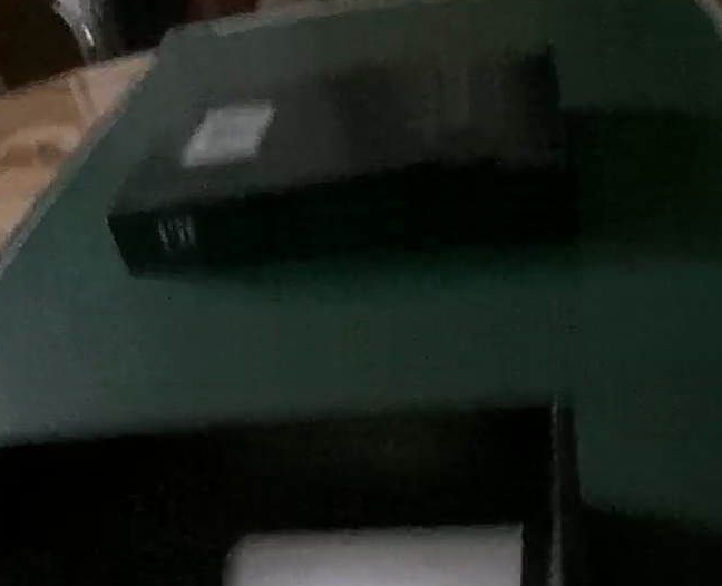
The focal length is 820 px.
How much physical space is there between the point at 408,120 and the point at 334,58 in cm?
26.6

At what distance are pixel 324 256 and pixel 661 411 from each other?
0.703ft

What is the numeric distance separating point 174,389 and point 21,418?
0.092 m

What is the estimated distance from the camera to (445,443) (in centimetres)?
29.2

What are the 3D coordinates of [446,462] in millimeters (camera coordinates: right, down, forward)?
(31, 61, 296)

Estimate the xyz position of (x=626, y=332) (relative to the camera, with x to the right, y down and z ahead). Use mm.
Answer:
(124, 16, 378)

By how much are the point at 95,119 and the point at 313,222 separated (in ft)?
1.386

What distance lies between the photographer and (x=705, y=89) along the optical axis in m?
0.563

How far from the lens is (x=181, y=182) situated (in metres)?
0.487

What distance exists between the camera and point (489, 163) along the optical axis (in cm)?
43.0

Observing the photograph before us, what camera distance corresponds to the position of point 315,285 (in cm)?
45.5

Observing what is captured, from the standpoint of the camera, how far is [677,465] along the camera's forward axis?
1.026ft

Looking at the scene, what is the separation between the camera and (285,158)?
1.571ft

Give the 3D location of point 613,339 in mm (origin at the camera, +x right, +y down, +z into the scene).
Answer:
(117, 19, 376)

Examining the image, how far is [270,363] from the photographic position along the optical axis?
1.354 feet

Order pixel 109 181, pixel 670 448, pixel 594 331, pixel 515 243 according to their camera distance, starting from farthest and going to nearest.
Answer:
1. pixel 109 181
2. pixel 515 243
3. pixel 594 331
4. pixel 670 448

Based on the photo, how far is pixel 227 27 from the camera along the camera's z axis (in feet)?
2.849

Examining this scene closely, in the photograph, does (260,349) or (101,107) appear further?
(101,107)

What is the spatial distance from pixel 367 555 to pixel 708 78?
1.512ft

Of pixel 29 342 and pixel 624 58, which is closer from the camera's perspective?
pixel 29 342

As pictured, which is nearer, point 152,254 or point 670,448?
point 670,448

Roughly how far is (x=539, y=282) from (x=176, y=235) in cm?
20.9

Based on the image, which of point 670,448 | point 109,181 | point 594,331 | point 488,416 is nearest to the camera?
point 488,416
